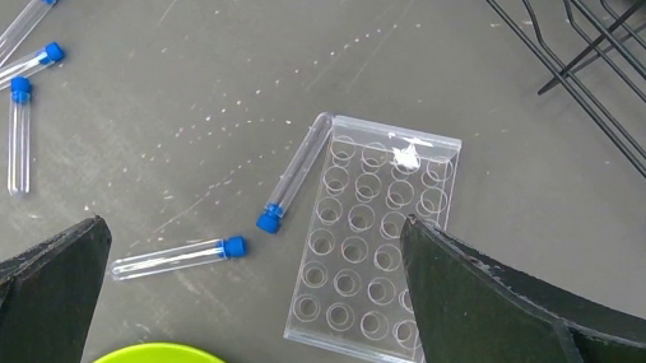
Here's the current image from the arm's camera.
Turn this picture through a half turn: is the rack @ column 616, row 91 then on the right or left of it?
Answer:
Left
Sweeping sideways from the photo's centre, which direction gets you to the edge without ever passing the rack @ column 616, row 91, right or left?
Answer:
Left
